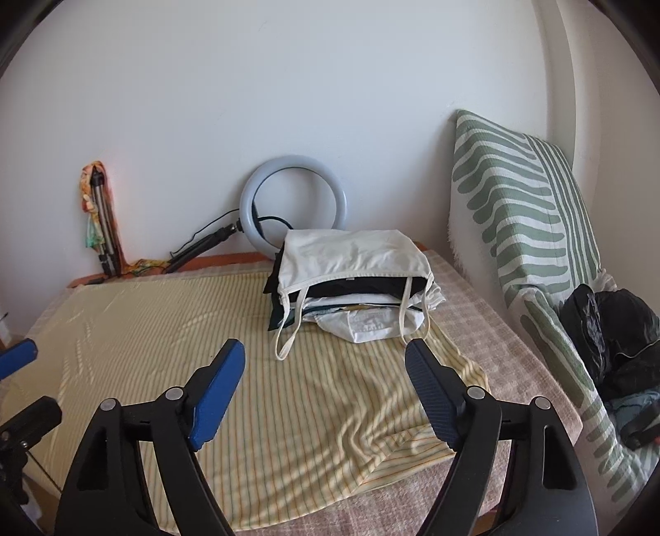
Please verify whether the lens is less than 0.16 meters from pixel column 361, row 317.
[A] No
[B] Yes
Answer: A
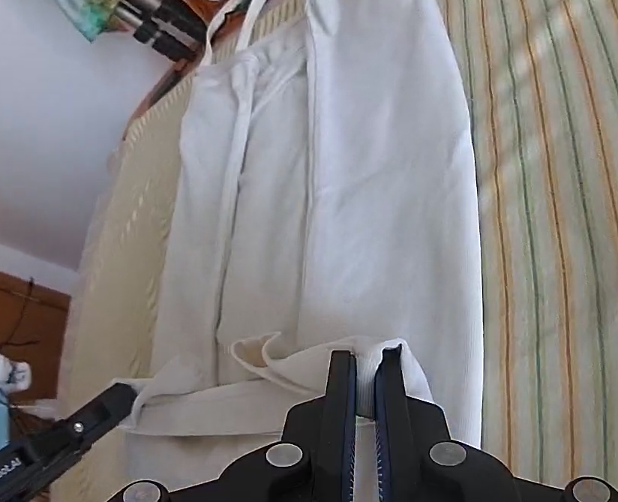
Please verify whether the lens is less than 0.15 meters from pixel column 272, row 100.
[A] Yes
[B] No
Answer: B
